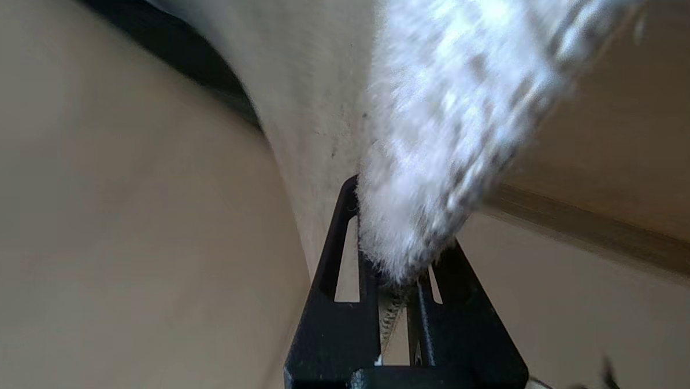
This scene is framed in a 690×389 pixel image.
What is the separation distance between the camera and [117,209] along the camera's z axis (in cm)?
36.8

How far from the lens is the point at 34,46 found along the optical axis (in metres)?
0.270

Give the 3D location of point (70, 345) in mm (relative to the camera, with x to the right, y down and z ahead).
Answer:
(-274, 151, 374)

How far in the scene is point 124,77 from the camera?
331mm

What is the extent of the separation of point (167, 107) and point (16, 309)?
0.218m

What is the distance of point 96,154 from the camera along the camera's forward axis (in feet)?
1.091

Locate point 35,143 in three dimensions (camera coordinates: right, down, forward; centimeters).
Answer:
(-23.7, -3.9, 29.0)

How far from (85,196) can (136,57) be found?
132 mm

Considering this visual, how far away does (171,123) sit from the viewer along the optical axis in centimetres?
38.6

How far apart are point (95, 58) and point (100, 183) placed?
109 millimetres

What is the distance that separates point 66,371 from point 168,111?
0.283 m

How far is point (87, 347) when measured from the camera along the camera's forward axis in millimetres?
392

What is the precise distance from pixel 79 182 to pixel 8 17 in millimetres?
131

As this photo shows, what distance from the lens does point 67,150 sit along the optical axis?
312 millimetres

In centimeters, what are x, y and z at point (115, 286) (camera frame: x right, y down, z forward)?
(-24.1, 9.7, 39.4)

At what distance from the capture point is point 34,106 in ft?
0.926

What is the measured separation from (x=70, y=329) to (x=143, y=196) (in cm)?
14.6

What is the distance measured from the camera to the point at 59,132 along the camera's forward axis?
11.87 inches
